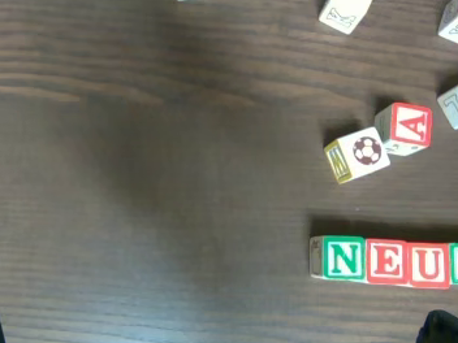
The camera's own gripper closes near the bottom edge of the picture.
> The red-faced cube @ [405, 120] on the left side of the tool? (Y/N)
N
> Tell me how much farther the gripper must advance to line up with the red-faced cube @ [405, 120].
22.5 cm
